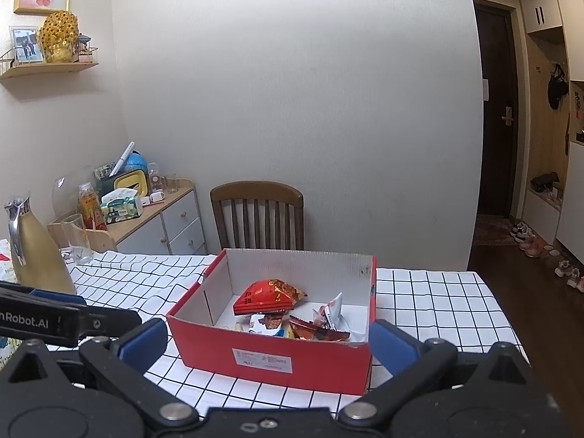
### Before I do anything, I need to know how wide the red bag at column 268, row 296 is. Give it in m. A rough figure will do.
0.06 m

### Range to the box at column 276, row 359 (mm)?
369 mm

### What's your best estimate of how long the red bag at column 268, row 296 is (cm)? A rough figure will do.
12 cm

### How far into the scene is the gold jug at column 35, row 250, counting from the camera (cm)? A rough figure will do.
54 cm

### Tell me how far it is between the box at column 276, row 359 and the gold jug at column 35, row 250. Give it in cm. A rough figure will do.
56 cm

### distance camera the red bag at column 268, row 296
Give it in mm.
501 mm

